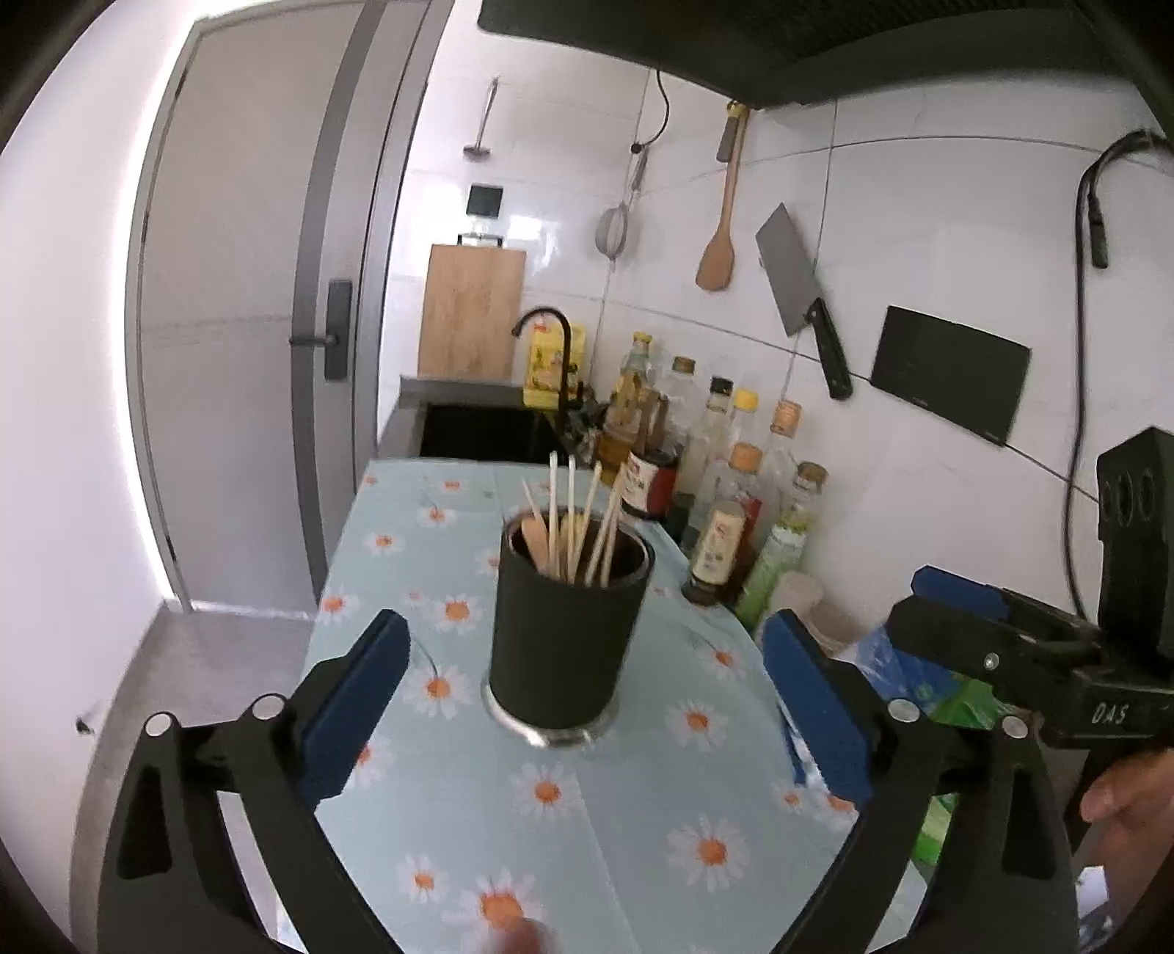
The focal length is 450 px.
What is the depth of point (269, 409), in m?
1.07
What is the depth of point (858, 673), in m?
0.08
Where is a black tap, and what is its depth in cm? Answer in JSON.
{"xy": [544, 310], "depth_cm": 98.5}
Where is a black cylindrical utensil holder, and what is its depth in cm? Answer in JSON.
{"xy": [560, 637], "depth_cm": 28.1}
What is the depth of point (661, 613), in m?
0.51
